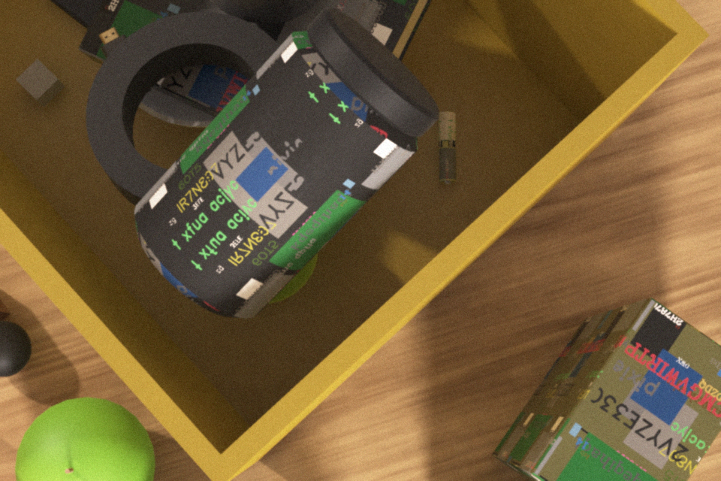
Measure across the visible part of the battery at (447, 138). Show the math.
Physical size: about 4.6 cm
Opposite edges: (447, 111), (447, 184)
Size in pixels = 184 - 111 = 73 px
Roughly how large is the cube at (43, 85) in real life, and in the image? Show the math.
Physical size: about 2.4 cm
Opposite edges: (27, 69), (54, 96)
Size in pixels = sqrt((54 - 27)^2 + (96 - 69)^2) = 38 px
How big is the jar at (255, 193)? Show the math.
Physical size: about 15.1 cm
Opposite edges: (169, 282), (392, 53)
Size in pixels = sqrt((392 - 169)^2 + (282 - 53)^2) = 320 px
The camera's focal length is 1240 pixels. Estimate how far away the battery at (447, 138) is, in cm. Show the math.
Distance = focal length * physical size / size in pixels = 1240 * 4.6 / 73 = 78.1 cm
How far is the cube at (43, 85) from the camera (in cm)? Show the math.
Distance = focal length * physical size / size in pixels = 1240 * 2.4 / 38 = 78.3 cm
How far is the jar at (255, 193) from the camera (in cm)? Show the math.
Distance = focal length * physical size / size in pixels = 1240 * 15.1 / 320 = 58.5 cm
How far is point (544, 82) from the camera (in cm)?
78.0
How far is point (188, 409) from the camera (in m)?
0.568
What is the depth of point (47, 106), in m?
0.782
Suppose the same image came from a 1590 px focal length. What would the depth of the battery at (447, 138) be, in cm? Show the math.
Distance = focal length * physical size / size in pixels = 1590 * 4.6 / 73 = 100.2 cm
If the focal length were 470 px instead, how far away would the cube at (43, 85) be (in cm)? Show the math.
Distance = focal length * physical size / size in pixels = 470 * 2.4 / 38 = 29.7 cm
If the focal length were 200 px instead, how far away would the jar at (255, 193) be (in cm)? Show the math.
Distance = focal length * physical size / size in pixels = 200 * 15.1 / 320 = 9.4 cm
